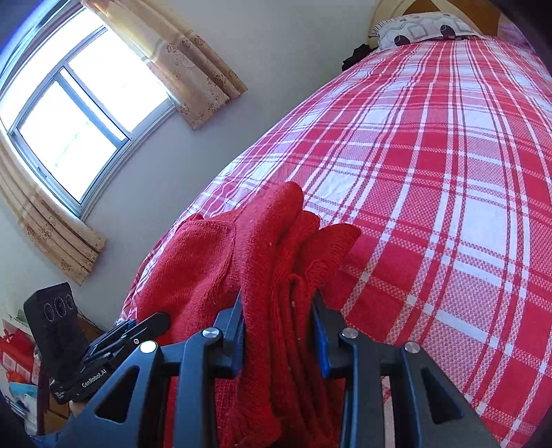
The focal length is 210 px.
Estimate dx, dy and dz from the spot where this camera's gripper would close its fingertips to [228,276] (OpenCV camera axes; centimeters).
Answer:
(-3.4, -1.0, 0.7)

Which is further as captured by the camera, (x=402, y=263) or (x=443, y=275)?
(x=402, y=263)

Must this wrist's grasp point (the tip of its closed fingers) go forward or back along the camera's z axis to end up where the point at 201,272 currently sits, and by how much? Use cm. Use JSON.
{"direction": "forward", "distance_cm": 3.4}

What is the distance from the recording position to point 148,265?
413 millimetres

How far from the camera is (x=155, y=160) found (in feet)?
3.328

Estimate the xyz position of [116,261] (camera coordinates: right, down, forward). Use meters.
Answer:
(-0.967, 0.143, 0.997)

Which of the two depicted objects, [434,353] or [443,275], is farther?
[443,275]

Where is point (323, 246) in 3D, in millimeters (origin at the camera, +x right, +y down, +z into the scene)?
(25, 5, 117)

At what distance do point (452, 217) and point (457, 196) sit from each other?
23 mm

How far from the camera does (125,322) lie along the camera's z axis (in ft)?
0.613

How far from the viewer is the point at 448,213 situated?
0.127m

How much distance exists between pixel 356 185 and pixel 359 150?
0.223ft

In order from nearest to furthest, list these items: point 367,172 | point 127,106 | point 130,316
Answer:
point 367,172, point 130,316, point 127,106

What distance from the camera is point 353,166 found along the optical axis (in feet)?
0.754

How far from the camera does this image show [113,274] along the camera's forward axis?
0.996 meters

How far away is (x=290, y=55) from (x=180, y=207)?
137.3 centimetres

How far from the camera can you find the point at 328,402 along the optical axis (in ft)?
0.263

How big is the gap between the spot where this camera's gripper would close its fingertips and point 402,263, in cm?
9.1

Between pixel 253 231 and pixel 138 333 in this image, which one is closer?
pixel 253 231

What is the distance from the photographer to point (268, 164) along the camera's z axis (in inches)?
14.15

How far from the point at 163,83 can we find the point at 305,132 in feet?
3.533

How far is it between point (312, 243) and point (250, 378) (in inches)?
3.06

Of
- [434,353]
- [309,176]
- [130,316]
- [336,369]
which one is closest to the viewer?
[336,369]

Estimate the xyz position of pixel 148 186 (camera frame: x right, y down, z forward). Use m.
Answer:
(-0.745, -0.293, 1.031)

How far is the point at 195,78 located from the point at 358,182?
1.127 m

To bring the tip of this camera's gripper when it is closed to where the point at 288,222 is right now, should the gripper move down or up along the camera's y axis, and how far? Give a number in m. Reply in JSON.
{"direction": "up", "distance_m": 0.045}

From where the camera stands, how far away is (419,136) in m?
0.190
